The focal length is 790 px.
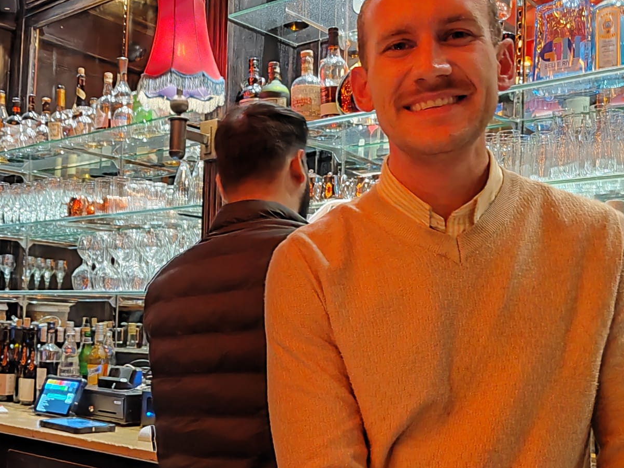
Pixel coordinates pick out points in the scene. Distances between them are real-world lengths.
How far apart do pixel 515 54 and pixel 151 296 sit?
1361 millimetres

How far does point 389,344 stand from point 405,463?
7.0 inches

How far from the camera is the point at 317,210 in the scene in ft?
9.69

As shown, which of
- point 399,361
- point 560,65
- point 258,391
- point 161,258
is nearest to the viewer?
point 399,361

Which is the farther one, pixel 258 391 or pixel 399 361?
pixel 258 391

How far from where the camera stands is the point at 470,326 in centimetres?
123

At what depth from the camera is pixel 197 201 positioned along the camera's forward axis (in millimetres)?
3415

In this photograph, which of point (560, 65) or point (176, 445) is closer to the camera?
point (176, 445)

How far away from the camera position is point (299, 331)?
1259 millimetres

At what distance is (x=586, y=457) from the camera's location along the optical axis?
1.26 meters

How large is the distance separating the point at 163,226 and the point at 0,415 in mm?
1135

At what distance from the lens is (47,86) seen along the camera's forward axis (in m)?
4.56

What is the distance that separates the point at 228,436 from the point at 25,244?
309 cm

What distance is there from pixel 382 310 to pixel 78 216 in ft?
9.26

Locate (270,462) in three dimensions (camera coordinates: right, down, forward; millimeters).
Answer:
(-89, 493, 1690)

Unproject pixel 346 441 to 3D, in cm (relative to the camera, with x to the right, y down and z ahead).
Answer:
(5, 31, 117)

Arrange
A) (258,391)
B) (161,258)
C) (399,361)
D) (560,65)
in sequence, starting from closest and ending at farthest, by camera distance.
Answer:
(399,361) < (258,391) < (560,65) < (161,258)

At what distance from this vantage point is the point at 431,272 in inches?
49.6

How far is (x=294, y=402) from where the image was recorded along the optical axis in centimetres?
121

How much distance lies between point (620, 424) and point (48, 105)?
3567 millimetres

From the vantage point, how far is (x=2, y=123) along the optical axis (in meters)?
4.30

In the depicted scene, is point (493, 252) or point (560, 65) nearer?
point (493, 252)

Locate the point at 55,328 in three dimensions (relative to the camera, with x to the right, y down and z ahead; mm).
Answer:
(-1222, 450, 3674)
